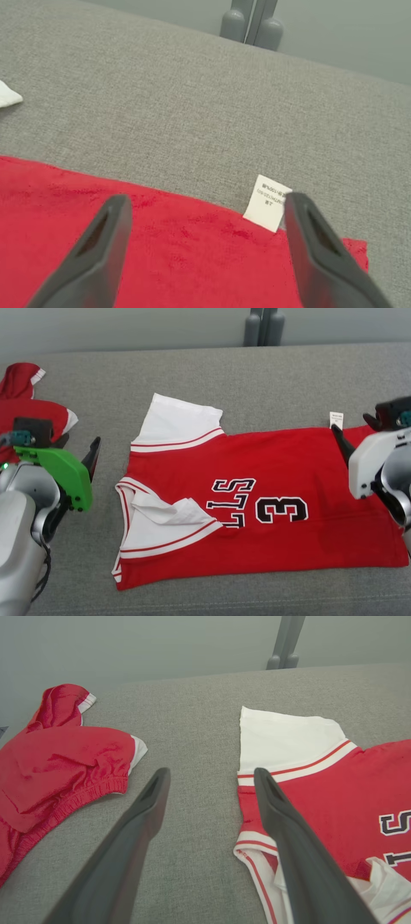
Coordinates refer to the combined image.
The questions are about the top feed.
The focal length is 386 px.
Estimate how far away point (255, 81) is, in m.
0.362
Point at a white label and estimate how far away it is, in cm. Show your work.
Location: (268, 202)
Endpoints: (259, 225), (276, 181)
Apparent size = √((276 - 259)² + (225 - 181)²) = 47 px
Physical size ≈ 3.1 cm
Distance from the camera = focal length · physical size / apparent size = 386 · 3.1 / 47 = 25.5 cm
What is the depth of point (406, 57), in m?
0.643
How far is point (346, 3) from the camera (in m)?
0.604
